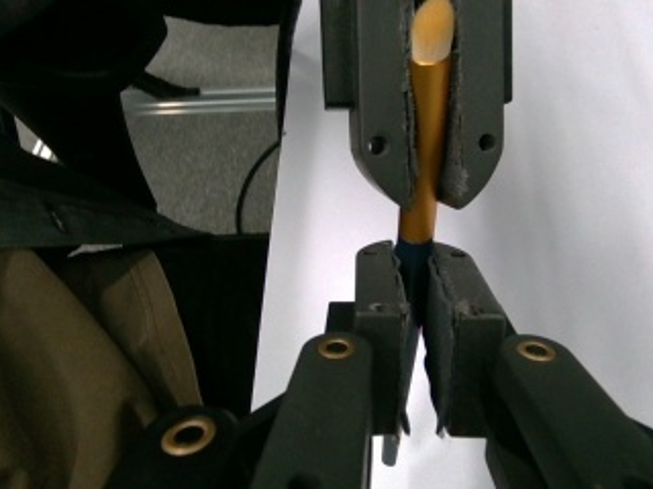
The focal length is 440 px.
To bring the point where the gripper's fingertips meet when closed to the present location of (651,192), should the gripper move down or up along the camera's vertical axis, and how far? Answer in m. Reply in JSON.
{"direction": "up", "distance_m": 0.036}

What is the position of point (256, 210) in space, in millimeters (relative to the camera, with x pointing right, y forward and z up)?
(-160, 1040, 78)

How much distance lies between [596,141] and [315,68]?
0.179 meters

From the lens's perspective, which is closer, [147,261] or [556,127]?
[556,127]

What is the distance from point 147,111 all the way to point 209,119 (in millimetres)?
184

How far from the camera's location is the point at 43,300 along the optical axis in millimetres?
295

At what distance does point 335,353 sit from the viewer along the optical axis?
0.071 m

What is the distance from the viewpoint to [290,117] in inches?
10.94

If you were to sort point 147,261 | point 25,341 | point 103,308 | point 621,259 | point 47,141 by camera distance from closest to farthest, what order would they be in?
point 621,259, point 25,341, point 103,308, point 147,261, point 47,141

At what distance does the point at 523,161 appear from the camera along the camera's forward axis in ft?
0.785

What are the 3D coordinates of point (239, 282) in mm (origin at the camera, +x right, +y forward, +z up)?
(-67, 353, -30)

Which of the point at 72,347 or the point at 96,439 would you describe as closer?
the point at 96,439

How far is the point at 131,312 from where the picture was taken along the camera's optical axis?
12.69 inches

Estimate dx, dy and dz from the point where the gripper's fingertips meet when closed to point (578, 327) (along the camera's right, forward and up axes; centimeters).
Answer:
(9.7, 8.2, -2.9)

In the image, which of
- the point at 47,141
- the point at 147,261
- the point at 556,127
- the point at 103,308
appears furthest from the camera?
the point at 47,141

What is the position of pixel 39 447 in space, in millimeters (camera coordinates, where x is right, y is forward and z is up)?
(-156, 255, -111)

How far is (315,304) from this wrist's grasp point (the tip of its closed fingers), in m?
0.111

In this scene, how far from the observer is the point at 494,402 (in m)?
0.072

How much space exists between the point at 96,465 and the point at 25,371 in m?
0.069

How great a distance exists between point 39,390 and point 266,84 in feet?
3.500

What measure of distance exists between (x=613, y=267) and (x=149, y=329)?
287 mm

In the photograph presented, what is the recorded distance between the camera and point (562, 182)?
230mm

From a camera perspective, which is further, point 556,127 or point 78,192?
point 78,192

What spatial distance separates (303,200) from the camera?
0.248 m

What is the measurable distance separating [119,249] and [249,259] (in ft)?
0.334

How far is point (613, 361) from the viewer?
0.603 feet

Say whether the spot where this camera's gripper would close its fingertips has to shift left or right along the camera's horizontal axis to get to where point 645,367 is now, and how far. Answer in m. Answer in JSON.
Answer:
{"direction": "right", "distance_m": 0.121}
